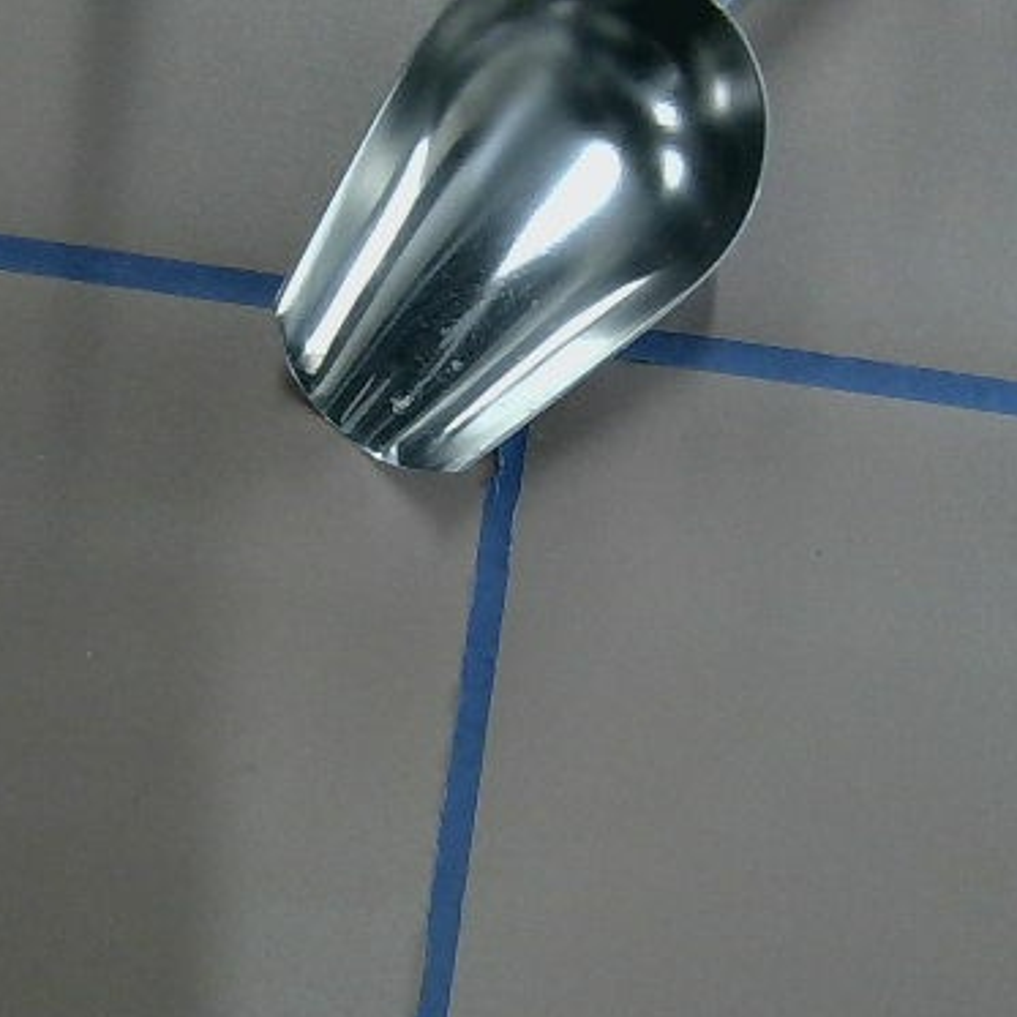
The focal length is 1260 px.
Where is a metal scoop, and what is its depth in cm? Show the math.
Location: (552, 175)
Endpoints: (404, 74), (720, 258)
Size in the image = √((720 − 404)² + (258 − 74)²) = 366 px
Real size ≈ 9.8 cm
Distance from the camera = focal length × real size ÷ size in the image = 1260 × 9.8 ÷ 366 = 33.7 cm
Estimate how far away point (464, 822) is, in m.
0.374
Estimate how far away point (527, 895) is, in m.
0.376
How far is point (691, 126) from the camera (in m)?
0.341
